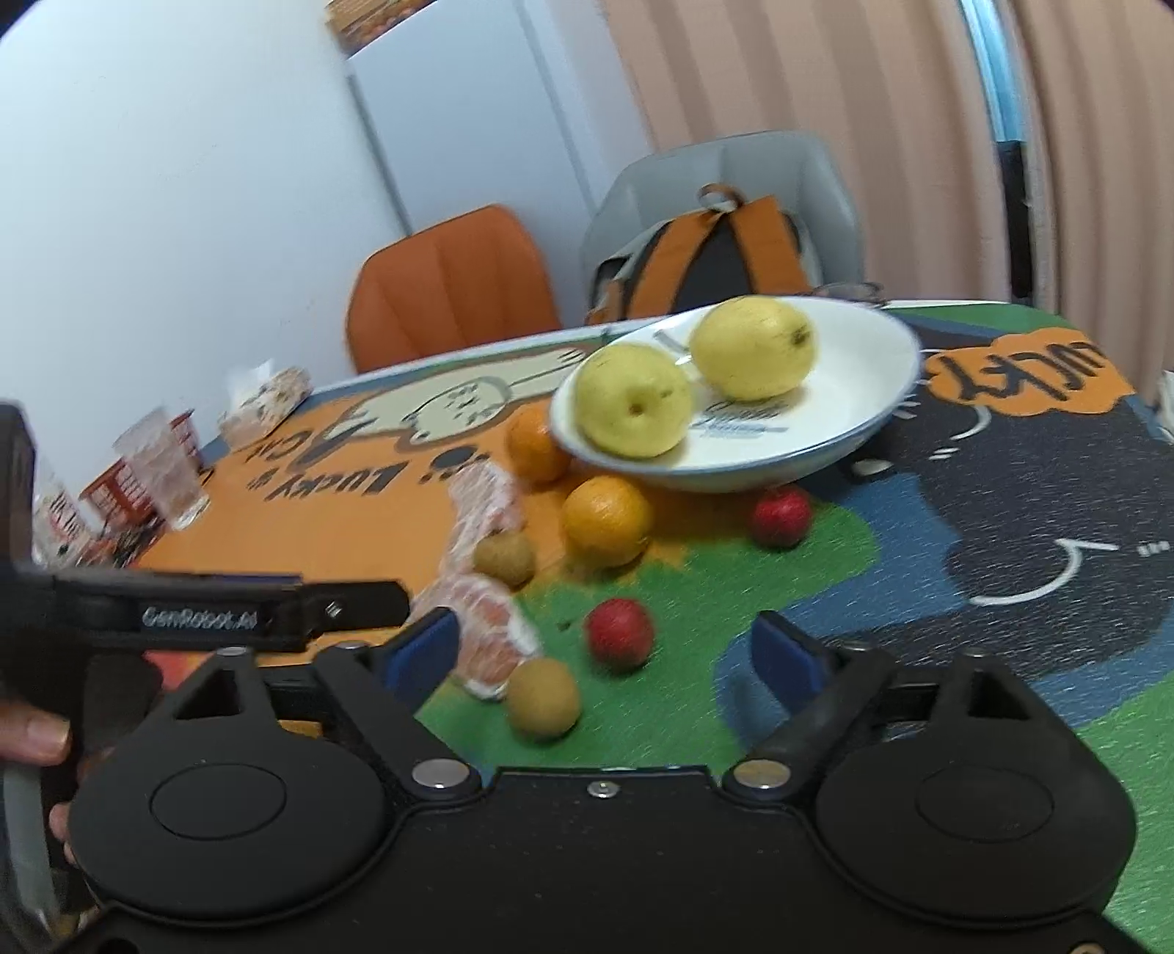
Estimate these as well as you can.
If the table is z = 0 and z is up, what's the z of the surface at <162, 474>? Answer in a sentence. It's 66 mm up.
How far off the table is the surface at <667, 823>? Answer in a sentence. It's 102 mm up.
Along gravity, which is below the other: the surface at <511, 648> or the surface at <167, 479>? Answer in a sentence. It's the surface at <511, 648>.
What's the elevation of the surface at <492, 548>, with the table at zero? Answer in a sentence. Its height is 23 mm.
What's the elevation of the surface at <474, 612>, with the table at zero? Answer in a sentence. Its height is 22 mm.
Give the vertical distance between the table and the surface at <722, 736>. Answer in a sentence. It's 0 mm up.
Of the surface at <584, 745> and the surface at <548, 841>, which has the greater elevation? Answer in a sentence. The surface at <548, 841> is higher.
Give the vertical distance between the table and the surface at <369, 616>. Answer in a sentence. Its height is 52 mm.
